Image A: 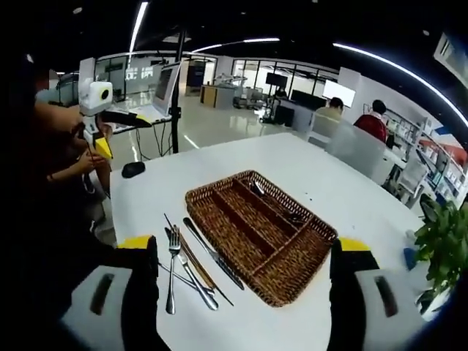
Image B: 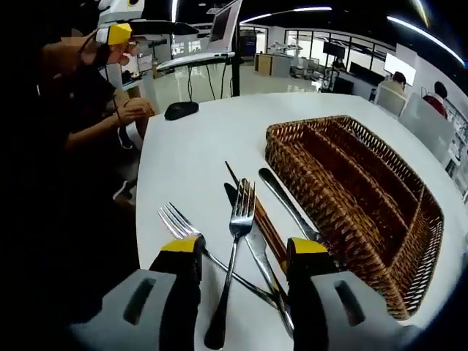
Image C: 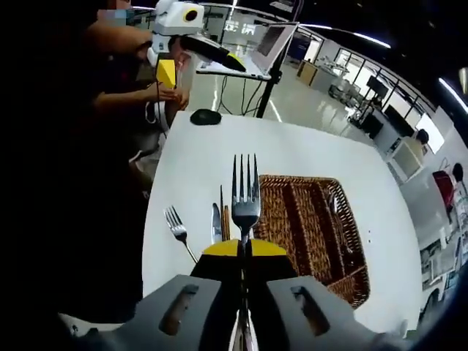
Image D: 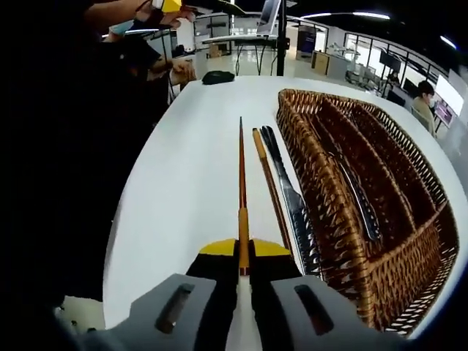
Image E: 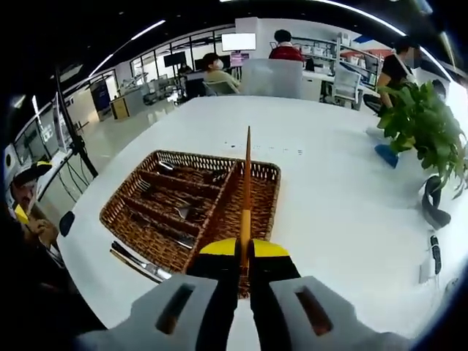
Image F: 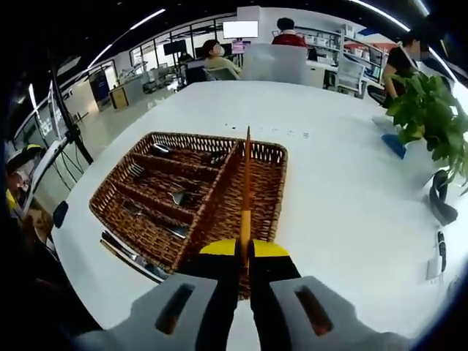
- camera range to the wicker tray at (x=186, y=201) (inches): 10.2
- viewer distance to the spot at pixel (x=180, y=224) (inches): 9.2
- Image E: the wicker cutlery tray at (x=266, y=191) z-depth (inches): 12.5
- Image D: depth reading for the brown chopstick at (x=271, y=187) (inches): 6.3
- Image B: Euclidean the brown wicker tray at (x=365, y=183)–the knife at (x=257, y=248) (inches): 6.6
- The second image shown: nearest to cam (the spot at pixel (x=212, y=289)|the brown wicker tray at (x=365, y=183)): spot at pixel (x=212, y=289)
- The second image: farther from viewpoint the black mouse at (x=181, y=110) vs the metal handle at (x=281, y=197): black mouse
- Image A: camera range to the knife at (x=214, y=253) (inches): 12.3
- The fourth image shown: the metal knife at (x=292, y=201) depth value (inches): 5.8
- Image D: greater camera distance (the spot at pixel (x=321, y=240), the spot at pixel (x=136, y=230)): spot at pixel (x=136, y=230)
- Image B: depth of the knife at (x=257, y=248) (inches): 6.1
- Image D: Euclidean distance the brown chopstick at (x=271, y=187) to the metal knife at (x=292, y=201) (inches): 1.1
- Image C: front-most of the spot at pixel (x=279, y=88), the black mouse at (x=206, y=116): black mouse at (x=206, y=116)
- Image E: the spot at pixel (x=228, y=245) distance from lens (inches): 3.8
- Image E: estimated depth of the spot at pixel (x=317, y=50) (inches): 122.8
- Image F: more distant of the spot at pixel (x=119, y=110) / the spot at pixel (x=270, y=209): spot at pixel (x=119, y=110)
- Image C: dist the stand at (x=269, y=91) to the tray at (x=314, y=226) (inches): 25.0
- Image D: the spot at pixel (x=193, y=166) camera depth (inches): 7.3
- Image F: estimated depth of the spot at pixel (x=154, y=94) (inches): 158.4
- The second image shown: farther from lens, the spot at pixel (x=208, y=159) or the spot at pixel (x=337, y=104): spot at pixel (x=337, y=104)
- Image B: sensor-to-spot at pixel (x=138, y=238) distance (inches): 6.4
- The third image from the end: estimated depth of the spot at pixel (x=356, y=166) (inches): 6.0
